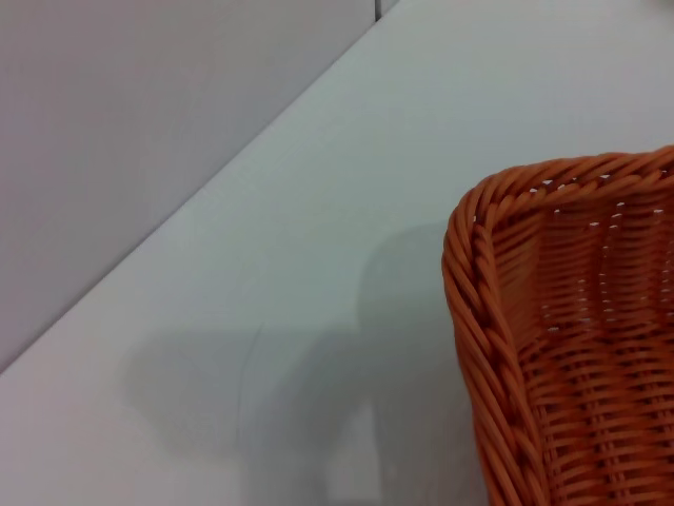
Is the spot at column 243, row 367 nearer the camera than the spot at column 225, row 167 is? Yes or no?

Yes

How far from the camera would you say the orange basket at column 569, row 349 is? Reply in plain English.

Close to 28.7 cm.

